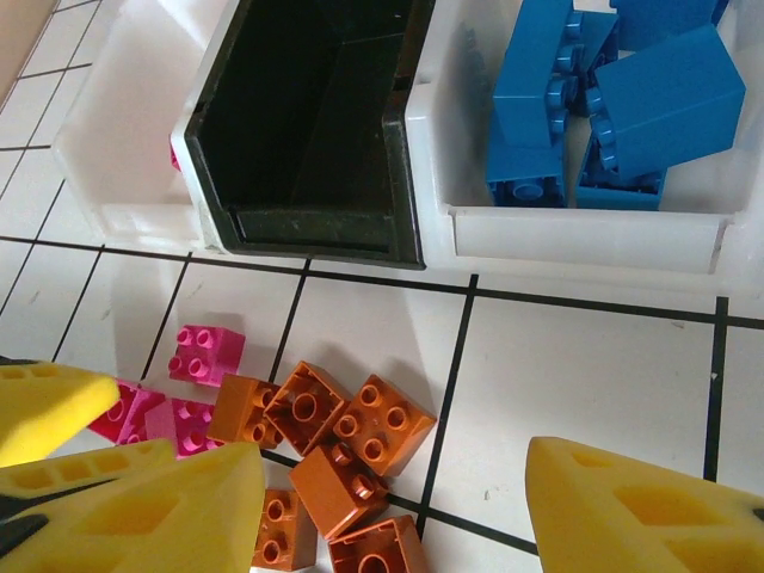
<question>The arm sets a ruler down so it separates the orange lego near x=383, y=424 from the blue lego near x=664, y=104. Which side of the ruler is the orange lego near x=383, y=424 on in the image, left or right?
A) left
B) right</question>
<answer>A</answer>
<question>If a cover slid in from the right edge of the image, would the blue brick near x=523, y=176 be hidden before or after the orange lego near x=383, y=424?
A) after
B) before</question>
<answer>B</answer>
<question>Is the horizontal gap from the blue lego near x=664, y=104 to the left edge bigger than half the image width?
A) no
B) yes</question>
<answer>B</answer>
<question>When a scanner sweeps this picture from top to bottom, does it reach the orange lego near x=383, y=424 later than the blue brick near x=523, y=176?
A) no
B) yes</question>
<answer>B</answer>
<question>When packing items in order from the camera's right side to its left side, would the gripper be packed after the blue brick near x=523, y=176?
A) yes
B) no</question>
<answer>A</answer>
